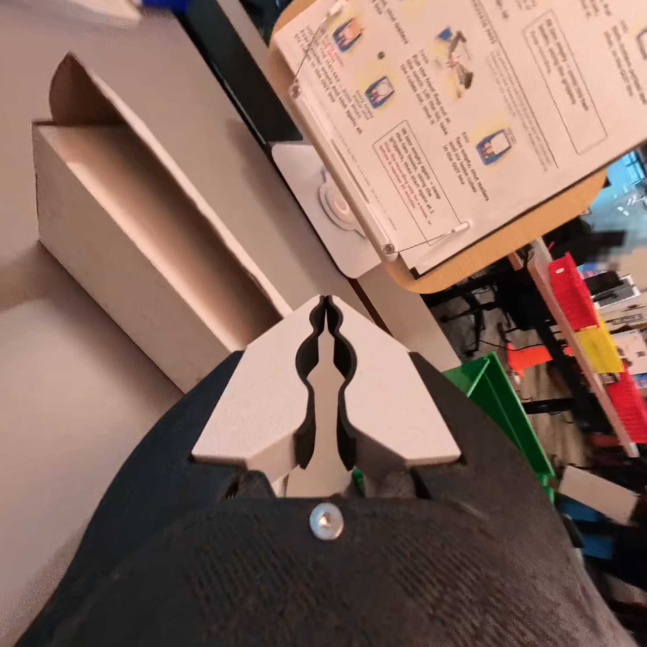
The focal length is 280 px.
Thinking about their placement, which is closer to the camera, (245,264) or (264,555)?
(264,555)

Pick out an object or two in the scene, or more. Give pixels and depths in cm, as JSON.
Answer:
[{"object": "box", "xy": [134, 241], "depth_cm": 14.2}]

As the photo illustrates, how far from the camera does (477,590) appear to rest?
4.2 centimetres

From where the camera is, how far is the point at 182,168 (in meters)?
0.301

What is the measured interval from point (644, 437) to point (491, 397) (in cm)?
181.2

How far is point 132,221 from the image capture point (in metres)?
0.143

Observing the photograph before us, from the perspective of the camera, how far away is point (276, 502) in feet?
0.171

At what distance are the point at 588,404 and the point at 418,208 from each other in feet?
6.420

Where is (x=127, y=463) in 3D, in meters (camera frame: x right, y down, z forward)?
(-0.043, 0.031, 0.063)

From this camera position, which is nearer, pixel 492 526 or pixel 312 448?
pixel 492 526

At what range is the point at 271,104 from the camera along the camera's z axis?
0.448 metres

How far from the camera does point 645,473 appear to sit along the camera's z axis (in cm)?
250.5

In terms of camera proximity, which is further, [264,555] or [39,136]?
[39,136]

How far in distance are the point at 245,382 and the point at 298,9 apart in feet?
1.301

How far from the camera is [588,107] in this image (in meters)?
0.270

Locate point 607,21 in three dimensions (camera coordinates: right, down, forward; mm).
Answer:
(257, -274, 254)

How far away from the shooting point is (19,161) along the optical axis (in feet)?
0.693

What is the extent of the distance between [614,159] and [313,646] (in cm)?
42.9
